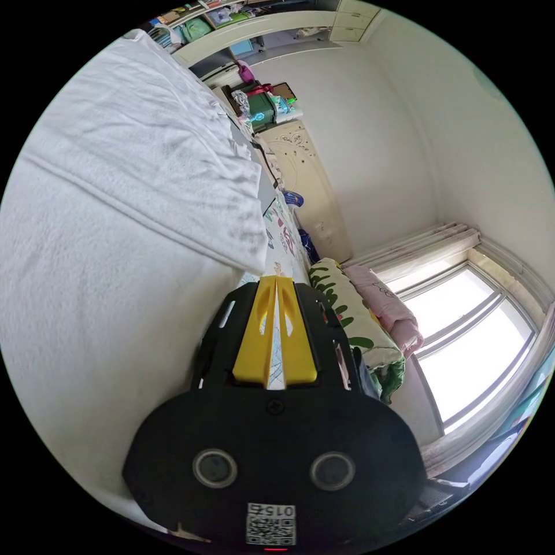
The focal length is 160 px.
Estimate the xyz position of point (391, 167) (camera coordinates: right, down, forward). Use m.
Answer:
(2.087, -2.064, 2.132)

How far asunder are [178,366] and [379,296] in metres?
1.429

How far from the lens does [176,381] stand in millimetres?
84

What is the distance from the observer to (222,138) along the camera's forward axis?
34.5 centimetres

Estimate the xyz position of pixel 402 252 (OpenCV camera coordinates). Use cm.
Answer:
(240.1, -54.5, 258.4)

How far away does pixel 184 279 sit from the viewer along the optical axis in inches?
4.77

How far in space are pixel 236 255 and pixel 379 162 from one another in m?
3.416

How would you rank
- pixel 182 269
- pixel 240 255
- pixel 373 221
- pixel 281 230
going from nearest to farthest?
pixel 182 269 < pixel 240 255 < pixel 281 230 < pixel 373 221

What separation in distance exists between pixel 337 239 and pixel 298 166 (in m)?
1.492

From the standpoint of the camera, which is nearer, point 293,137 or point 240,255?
point 240,255

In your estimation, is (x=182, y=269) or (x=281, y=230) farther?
(x=281, y=230)

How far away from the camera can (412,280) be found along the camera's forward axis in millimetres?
2552

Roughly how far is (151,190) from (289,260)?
654mm

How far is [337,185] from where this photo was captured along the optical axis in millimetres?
2452

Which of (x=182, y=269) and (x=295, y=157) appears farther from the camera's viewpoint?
(x=295, y=157)

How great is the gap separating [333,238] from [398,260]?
52.56 inches

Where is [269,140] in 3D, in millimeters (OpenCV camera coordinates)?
(-128, -2190, 2013)

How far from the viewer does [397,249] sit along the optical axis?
264.3cm

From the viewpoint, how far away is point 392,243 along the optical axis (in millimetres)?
2735

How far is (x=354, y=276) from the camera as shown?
153.5 cm

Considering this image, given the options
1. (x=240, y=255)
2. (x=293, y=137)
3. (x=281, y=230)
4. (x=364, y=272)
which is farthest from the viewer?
(x=293, y=137)

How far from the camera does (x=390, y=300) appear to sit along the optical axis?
1.164 m

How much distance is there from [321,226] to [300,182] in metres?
0.851
